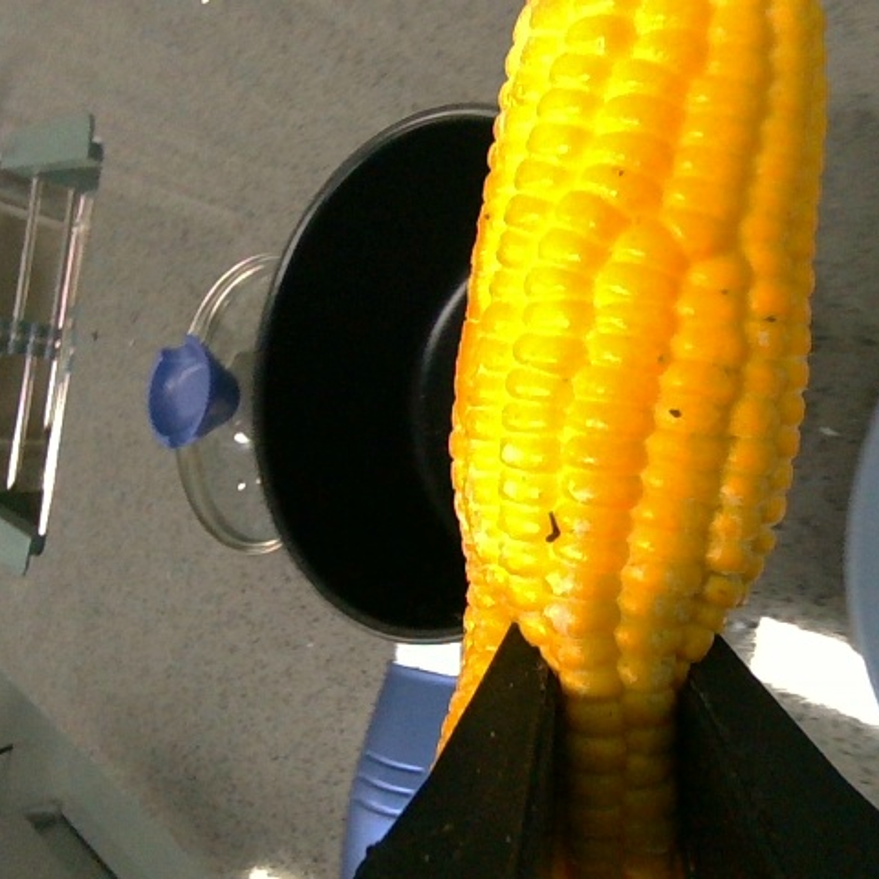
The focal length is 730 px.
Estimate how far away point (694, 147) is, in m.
0.077
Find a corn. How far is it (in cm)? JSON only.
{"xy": [630, 379], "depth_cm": 7.6}
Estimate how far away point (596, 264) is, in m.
0.078
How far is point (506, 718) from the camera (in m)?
0.071
